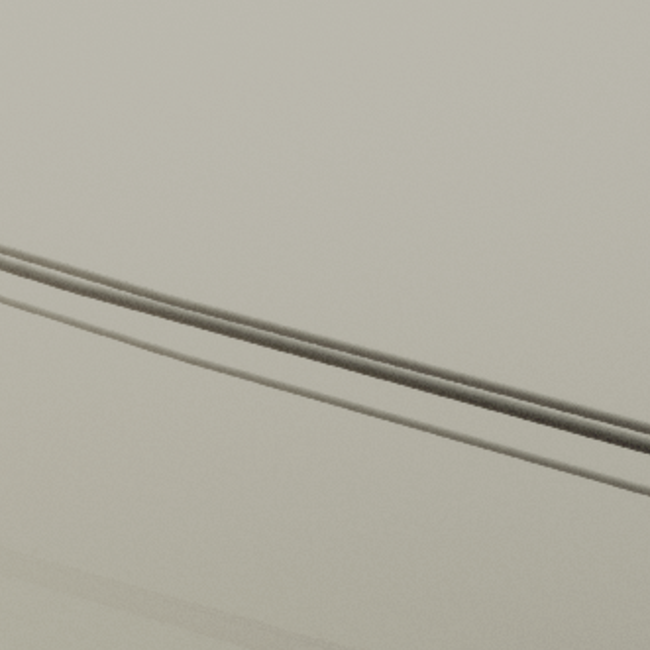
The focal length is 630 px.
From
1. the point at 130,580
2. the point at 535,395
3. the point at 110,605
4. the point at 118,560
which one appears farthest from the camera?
the point at 118,560

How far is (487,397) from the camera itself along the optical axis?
3234mm

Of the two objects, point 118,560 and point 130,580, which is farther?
point 118,560

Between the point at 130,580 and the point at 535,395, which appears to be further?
the point at 130,580

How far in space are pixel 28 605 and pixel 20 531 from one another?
91.1 feet

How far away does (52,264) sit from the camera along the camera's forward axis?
479cm

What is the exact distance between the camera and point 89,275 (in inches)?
188

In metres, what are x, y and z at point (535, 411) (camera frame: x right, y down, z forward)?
(0.96, 0.40, 3.21)

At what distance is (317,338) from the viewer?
462 cm

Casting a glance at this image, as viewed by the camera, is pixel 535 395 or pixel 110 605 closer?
pixel 535 395

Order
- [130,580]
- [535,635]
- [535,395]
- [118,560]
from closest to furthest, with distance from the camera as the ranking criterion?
[535,395] → [130,580] → [118,560] → [535,635]

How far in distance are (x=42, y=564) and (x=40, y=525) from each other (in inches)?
1088
